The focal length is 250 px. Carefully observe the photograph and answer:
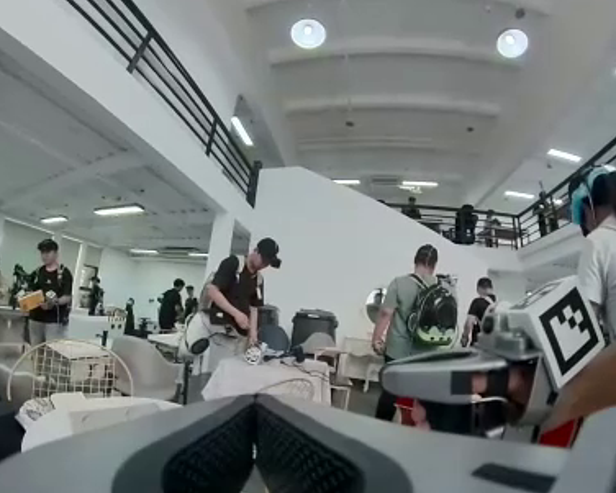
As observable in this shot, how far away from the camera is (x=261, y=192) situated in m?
4.610

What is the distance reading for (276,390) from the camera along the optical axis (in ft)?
4.136

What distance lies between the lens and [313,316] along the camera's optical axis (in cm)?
309.9

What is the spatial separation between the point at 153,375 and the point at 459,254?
4444 mm

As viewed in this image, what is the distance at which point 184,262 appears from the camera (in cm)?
612.8

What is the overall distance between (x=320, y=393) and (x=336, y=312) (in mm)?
2547

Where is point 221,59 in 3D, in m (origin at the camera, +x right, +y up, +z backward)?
(-1.272, 3.177, -3.519)

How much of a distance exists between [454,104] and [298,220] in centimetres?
497.3

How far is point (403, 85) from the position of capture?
5284mm

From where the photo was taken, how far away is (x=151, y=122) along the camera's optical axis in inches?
75.36

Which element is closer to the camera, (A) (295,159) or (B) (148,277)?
(B) (148,277)

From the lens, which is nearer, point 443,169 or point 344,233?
point 344,233

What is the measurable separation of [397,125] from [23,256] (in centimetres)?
994.6

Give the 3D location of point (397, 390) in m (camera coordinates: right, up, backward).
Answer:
(0.080, -0.119, -0.190)

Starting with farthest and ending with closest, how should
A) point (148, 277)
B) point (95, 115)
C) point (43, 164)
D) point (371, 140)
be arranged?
point (371, 140) > point (148, 277) > point (43, 164) > point (95, 115)

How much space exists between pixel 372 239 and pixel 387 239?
0.240m

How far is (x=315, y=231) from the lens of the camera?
423.6 centimetres

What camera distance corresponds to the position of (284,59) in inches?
189.19

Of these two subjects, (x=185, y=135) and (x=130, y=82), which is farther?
(x=185, y=135)

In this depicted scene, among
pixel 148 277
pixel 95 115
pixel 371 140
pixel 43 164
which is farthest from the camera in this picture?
pixel 371 140

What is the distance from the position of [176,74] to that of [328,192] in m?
2.964

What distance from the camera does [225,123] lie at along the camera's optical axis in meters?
3.848

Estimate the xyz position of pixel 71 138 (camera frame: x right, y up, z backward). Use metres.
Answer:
(-2.565, 1.345, -1.929)
